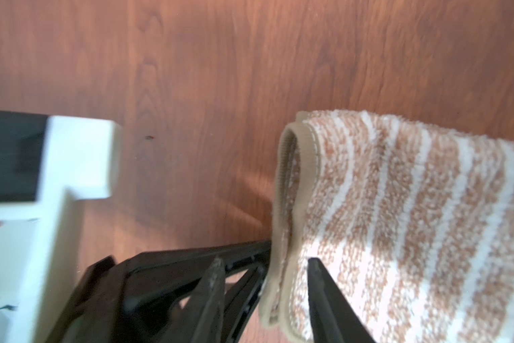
> How far do the arm's fingertips sit from the cloth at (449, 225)? Give it in centimeters. Return JSON.
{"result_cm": 8.0}
